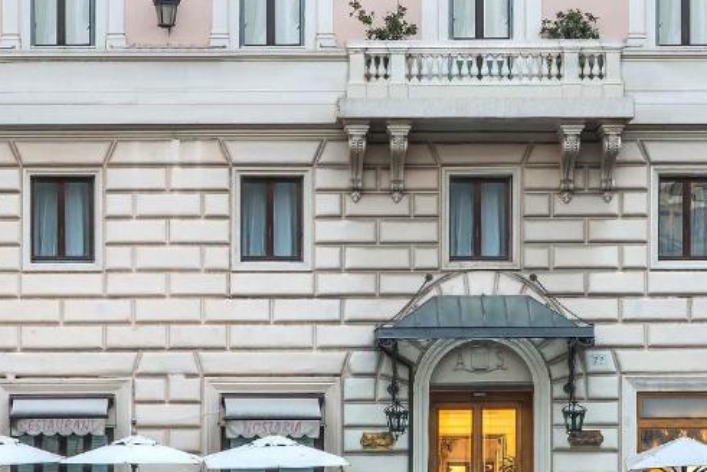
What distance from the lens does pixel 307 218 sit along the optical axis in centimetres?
2961

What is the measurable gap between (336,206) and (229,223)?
1604 millimetres

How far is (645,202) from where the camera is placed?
2936 cm

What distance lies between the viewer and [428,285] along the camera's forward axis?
96.6 feet

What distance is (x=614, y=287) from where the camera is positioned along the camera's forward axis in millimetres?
29354

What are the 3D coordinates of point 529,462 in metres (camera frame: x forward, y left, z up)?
(29.70, -2.65, -3.42)

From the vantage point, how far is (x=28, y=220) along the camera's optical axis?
2986 centimetres

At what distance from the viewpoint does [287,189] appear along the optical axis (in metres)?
29.8

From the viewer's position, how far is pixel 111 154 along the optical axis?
2975cm

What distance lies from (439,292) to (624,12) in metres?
5.02

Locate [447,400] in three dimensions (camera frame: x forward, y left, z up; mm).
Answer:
(29847, -1413, -2493)

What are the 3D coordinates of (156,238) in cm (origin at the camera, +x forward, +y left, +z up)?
(2964, 292, -4)

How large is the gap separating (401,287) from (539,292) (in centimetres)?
206

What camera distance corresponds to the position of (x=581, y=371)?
29334 millimetres

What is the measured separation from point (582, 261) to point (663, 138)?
7.17ft

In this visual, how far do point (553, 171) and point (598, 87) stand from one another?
4.95 ft

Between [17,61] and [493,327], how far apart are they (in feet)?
26.5

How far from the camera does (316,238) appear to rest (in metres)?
29.5
